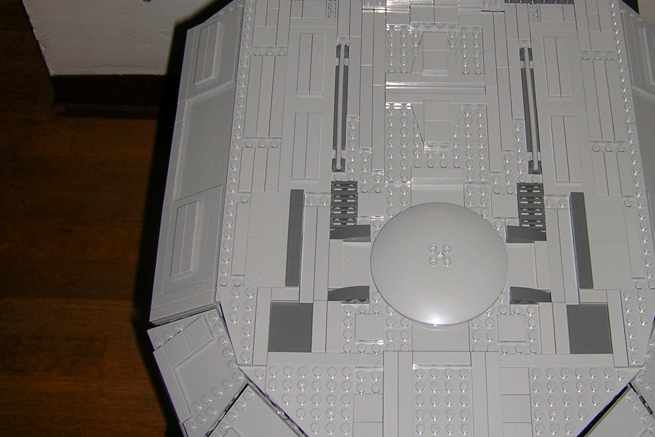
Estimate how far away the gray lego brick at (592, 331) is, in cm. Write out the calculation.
Endpoints: (589, 302), (589, 353)
Actual size ≈ 2.9 cm
Size in pixels = 353 − 302 = 51 px
Focal length ≈ 1130 px
Depth = focal length × actual size / size in pixels = 1130 × 2.9 / 51 = 64.3 cm
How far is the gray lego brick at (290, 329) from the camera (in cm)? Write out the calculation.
Endpoints: (289, 301), (289, 352)
Actual size ≈ 2.8 cm
Size in pixels = 352 − 301 = 51 px
Depth = focal length × actual size / size in pixels = 1130 × 2.8 / 51 = 62.0 cm
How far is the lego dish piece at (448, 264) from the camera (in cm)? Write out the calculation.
Endpoints: (370, 263), (507, 263)
Actual size ≈ 7.9 cm
Size in pixels = 507 − 370 = 137 px
Depth = focal length × actual size / size in pixels = 1130 × 7.9 / 137 = 65.2 cm
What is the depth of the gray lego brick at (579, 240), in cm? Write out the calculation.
Endpoints: (576, 192), (586, 288)
Actual size ≈ 5.8 cm
Size in pixels = √((586 − 576)² + (288 − 192)²) = 97 px
Depth = focal length × actual size / size in pixels = 1130 × 5.8 / 97 = 67.6 cm
